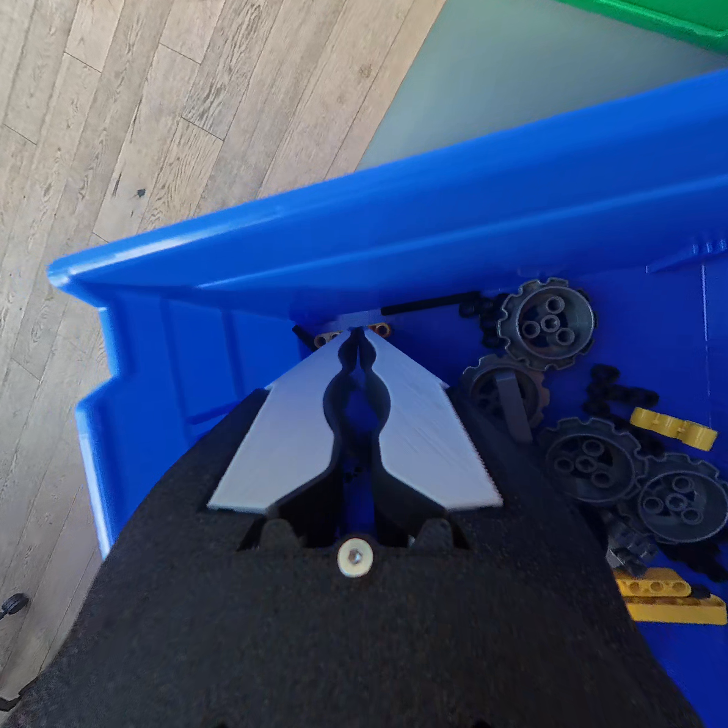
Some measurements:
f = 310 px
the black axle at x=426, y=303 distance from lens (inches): 5.8
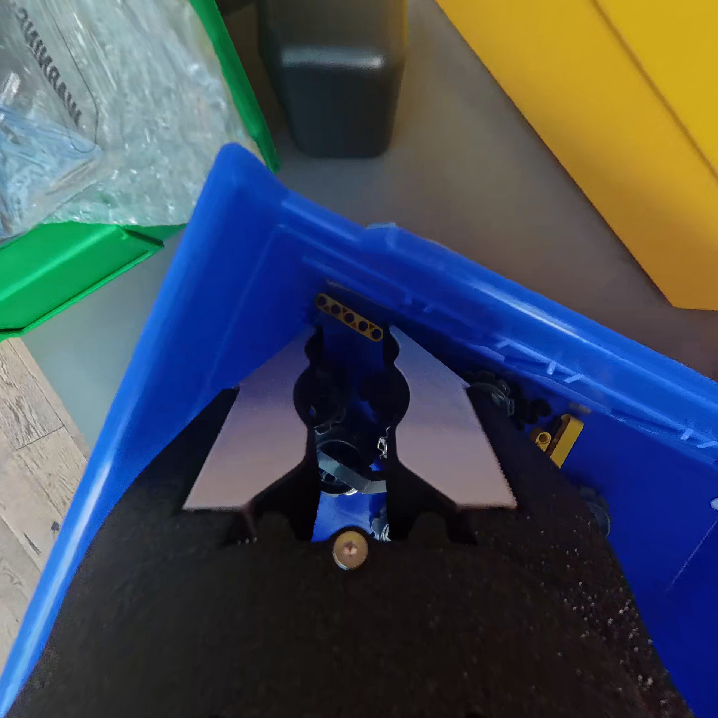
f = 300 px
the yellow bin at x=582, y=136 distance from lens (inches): 4.9
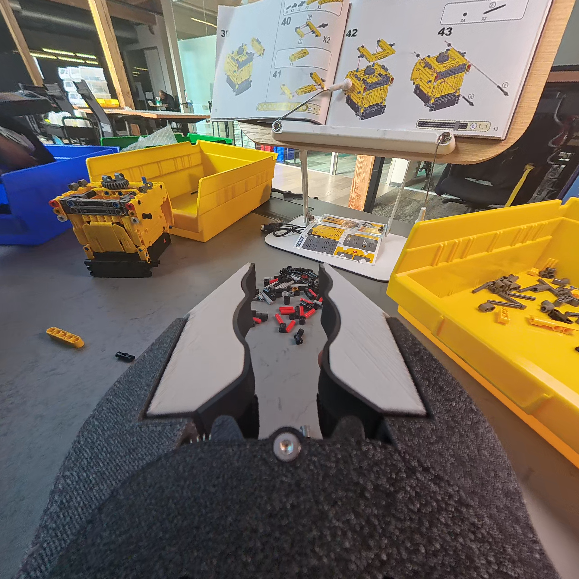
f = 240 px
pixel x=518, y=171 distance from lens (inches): 62.5
